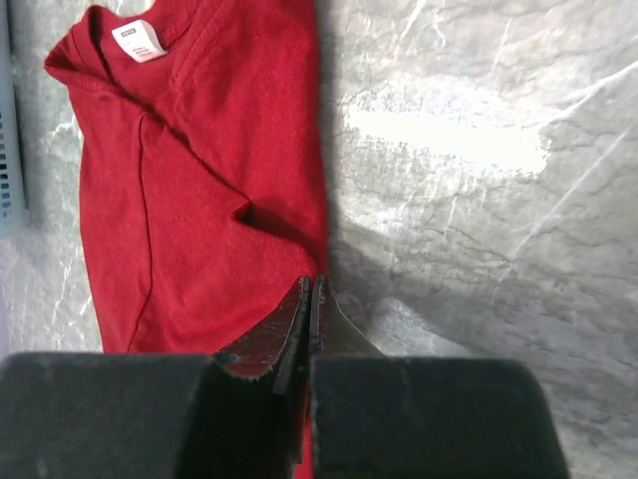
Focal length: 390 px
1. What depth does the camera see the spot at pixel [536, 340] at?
It's about 123 millimeters away.
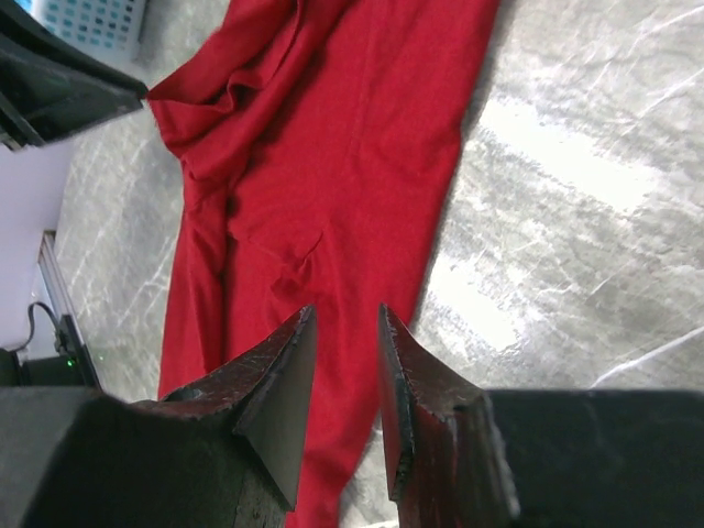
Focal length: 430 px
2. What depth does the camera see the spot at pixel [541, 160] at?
It's about 194 millimeters away.
